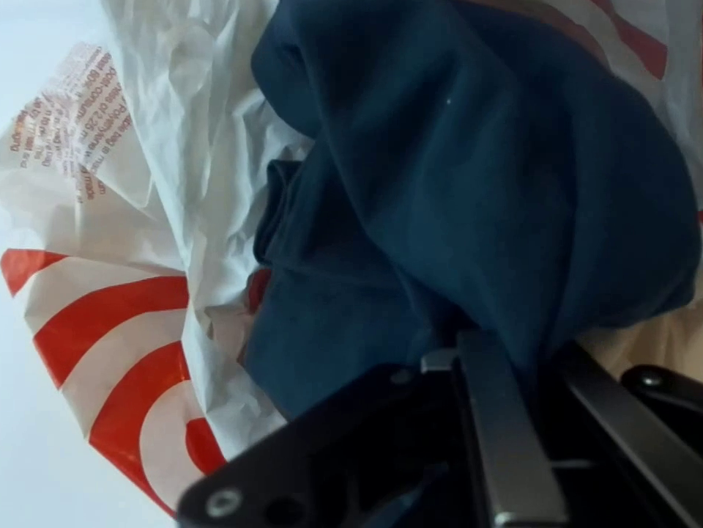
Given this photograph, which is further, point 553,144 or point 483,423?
point 553,144

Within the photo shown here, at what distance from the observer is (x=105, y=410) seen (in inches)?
11.00

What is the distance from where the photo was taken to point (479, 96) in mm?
125

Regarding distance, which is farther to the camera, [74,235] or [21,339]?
[21,339]

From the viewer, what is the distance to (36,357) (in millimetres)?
343

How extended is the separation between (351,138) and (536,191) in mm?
50

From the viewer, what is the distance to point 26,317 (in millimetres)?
283

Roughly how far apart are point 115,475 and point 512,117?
0.35 meters

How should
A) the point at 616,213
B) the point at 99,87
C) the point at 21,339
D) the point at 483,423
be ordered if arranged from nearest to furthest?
the point at 483,423, the point at 616,213, the point at 99,87, the point at 21,339

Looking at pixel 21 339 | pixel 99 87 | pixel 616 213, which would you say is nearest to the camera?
pixel 616 213

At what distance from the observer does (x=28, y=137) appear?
291 millimetres

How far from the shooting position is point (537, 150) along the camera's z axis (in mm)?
123

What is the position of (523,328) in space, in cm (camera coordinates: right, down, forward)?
(3.8, 1.4, 11.6)

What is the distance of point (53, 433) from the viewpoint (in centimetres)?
35.8

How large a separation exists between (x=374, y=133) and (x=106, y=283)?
0.20 meters

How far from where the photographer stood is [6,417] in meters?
0.36

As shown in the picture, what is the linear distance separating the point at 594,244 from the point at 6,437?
1.269ft

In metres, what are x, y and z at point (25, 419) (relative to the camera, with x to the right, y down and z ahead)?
(-0.205, 0.098, 0.357)

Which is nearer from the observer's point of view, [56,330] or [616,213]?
[616,213]

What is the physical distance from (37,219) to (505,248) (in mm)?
256

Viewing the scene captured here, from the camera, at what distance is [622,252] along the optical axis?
117mm

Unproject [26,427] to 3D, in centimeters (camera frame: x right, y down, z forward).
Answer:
(-20.6, 10.4, 35.9)

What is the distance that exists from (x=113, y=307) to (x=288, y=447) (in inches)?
8.89
